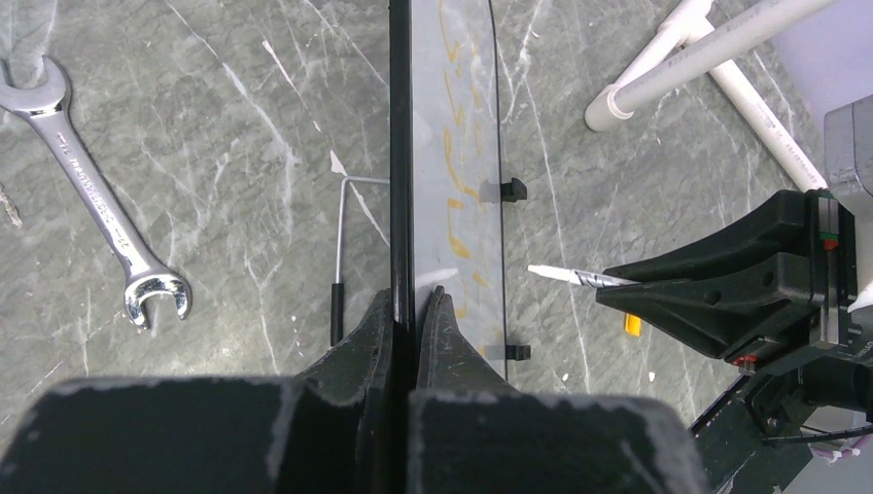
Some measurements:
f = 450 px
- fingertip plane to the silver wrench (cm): 20.3
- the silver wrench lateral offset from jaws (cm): 28.8 left
